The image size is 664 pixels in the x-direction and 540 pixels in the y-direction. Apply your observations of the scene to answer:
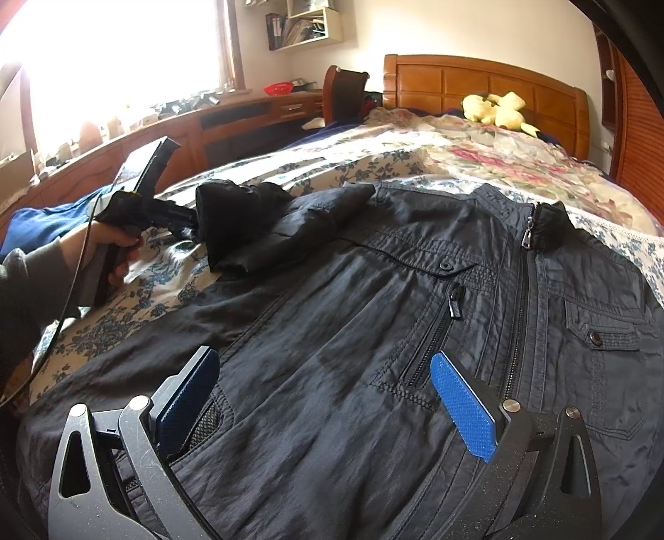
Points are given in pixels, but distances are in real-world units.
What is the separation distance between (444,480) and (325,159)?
25.53 inches

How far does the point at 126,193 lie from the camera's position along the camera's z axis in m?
0.195

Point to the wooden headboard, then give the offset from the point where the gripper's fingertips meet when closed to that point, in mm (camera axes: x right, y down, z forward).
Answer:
[486, 83], offset (981, -1197, 847)

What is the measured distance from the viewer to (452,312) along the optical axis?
178 millimetres

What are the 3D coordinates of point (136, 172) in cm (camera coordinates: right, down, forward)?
(-22.8, -12.5, 23.0)

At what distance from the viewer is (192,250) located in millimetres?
288

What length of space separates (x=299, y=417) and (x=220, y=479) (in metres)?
0.055

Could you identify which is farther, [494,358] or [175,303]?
[175,303]

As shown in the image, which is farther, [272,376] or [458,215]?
[458,215]

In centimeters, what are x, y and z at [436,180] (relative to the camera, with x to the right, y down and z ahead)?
(21.4, -18.0, 42.9)

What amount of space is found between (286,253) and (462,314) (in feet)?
0.536

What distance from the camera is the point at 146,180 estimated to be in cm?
22.3

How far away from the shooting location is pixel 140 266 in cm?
28.2

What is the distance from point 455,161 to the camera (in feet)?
1.838

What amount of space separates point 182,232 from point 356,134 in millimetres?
808

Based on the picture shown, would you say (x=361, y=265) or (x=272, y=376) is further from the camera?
(x=361, y=265)

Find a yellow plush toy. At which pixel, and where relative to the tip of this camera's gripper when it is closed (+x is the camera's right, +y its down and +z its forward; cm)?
(496,110), offset (94.4, -93.9, 81.1)

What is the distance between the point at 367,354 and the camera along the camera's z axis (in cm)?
15.4

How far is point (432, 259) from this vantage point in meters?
0.230
